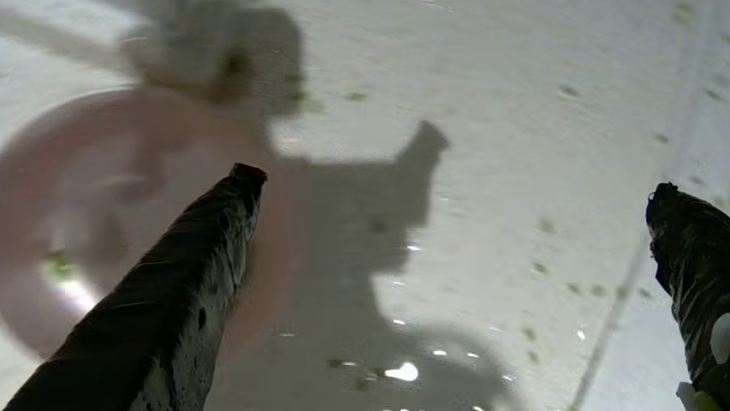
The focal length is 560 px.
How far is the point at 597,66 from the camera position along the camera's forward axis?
32.6 centimetres

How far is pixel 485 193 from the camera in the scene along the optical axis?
30.4 centimetres

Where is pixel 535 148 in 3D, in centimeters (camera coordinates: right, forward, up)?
(9.6, 31.2, 3.2)

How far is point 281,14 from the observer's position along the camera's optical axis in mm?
278

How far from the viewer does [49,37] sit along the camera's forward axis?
25.2 cm

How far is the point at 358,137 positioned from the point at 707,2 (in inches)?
9.85

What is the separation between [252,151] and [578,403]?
24.5 cm

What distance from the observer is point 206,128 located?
0.259 m

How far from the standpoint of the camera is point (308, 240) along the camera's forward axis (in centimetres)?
28.8

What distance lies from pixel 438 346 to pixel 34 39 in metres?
0.243

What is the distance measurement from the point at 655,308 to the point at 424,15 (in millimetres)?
225

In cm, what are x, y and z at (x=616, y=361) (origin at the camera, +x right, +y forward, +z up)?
(15.8, 33.6, -9.8)

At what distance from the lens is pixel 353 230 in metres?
0.292

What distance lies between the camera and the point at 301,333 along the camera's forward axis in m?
0.288

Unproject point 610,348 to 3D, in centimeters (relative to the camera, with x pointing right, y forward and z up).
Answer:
(15.4, 33.5, -9.0)

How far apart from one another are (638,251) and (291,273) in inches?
8.30

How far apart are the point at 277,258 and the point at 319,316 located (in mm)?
38

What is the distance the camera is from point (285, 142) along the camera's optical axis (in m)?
0.282
